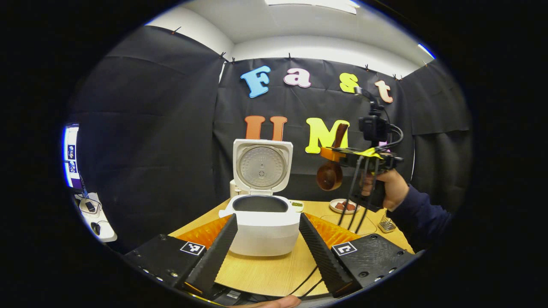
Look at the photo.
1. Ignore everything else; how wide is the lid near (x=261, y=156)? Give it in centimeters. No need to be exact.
22cm.
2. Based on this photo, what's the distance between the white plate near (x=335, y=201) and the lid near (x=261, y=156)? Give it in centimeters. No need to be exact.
58cm.
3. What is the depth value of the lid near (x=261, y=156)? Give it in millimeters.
512mm.
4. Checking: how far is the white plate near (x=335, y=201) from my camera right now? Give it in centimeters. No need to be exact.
74cm.
